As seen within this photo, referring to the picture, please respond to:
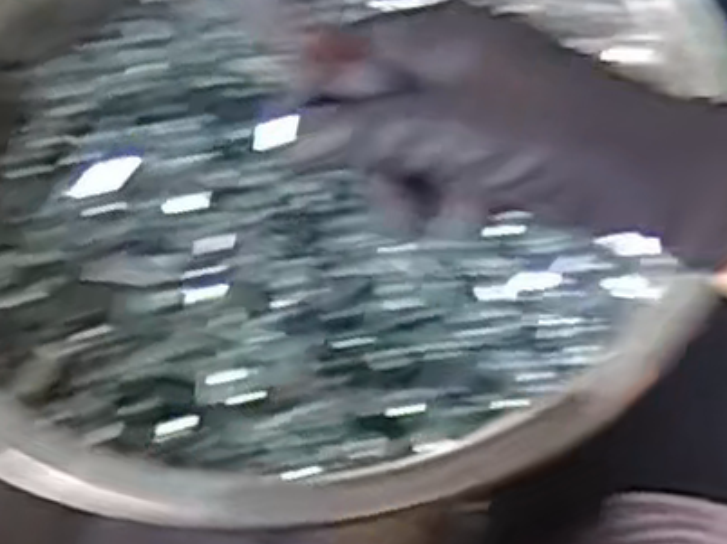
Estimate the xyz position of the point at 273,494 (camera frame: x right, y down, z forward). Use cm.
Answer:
(-3.1, 7.8, 47.0)

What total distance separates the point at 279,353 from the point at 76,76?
7.53 inches

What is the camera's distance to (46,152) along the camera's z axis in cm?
64.8

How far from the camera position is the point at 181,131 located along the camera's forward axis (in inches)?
25.36

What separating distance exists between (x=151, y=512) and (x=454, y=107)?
0.18m

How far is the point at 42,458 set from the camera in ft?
1.59

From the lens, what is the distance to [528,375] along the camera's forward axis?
0.59 m

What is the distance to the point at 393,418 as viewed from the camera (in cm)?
56.6

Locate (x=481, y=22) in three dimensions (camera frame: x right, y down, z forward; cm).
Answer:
(3.9, -8.2, 44.8)

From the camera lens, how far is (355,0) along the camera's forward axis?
707 millimetres

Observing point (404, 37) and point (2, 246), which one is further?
point (2, 246)

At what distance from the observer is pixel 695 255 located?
449 mm

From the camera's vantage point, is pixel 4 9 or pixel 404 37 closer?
pixel 404 37

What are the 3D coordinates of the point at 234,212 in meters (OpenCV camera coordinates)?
(-0.058, -0.027, 0.605)

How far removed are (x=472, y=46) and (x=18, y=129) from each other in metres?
0.30

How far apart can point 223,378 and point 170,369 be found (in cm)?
2.3

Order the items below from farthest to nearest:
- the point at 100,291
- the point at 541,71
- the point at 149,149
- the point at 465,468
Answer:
the point at 149,149, the point at 100,291, the point at 465,468, the point at 541,71

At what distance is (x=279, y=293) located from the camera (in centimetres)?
58.7

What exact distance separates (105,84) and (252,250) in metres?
0.13

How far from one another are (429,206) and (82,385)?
0.20 metres

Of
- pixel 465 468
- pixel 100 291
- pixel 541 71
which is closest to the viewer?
pixel 541 71

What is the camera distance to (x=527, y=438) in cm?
49.0

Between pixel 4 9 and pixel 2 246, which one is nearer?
pixel 2 246
